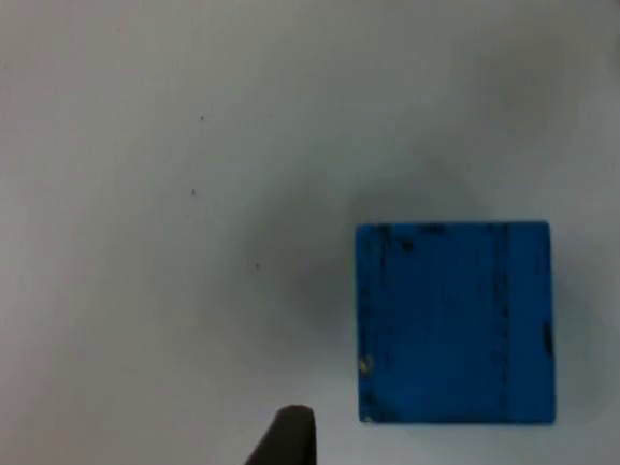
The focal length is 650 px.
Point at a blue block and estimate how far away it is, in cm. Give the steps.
Position in the image: (455, 295)
Edges: (454, 223), (456, 423)
Size in the image = √((456 − 454)² + (423 − 223)²) = 200 px
Actual size ≈ 5.2 cm
Distance from the camera = focal length × actual size ÷ size in the image = 650 × 5.2 ÷ 200 = 16.9 cm
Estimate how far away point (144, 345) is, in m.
0.222
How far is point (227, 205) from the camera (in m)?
0.221
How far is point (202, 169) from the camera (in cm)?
22.1
